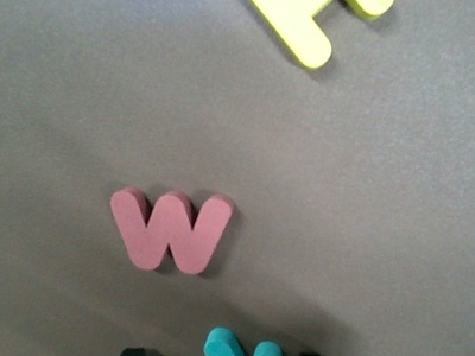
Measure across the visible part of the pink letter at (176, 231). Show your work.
Real span ≈ 3.1 cm
Endpoints: (118, 227), (221, 235)
Span in the image = sqrt((221 - 118)^2 + (235 - 227)^2) = 103 px
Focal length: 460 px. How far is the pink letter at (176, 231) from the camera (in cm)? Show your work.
Depth = focal length * real span / span in the image = 460 * 3.1 / 103 = 13.8 cm
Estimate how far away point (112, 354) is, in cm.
15.7
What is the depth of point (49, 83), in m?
0.137
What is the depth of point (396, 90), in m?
0.129
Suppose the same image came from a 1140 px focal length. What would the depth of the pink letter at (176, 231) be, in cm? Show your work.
Depth = focal length * real span / span in the image = 1140 * 3.1 / 103 = 34.3 cm
